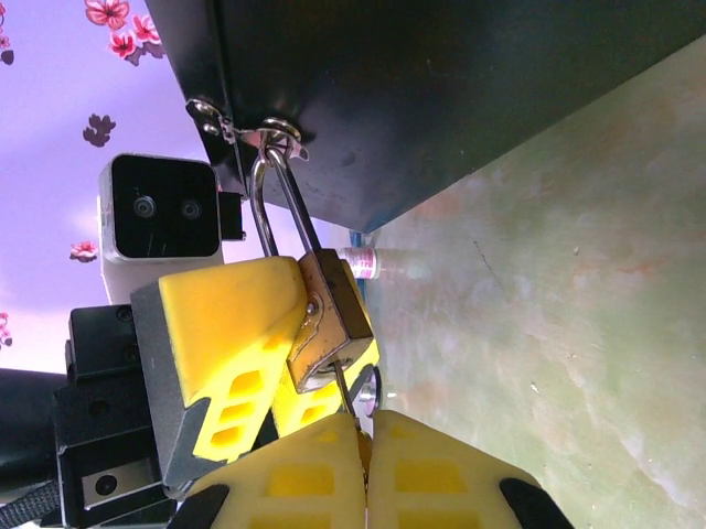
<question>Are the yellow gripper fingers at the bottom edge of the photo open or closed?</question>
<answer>They are closed, pinching a thin object between their tips.</answer>
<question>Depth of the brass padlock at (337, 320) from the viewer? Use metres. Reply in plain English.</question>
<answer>The brass padlock at (337, 320) sits 0.10 meters from the camera.</answer>
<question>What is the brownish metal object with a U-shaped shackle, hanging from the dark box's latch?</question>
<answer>It is a brass padlock.</answer>
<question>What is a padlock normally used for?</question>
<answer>Locking things shut</answer>
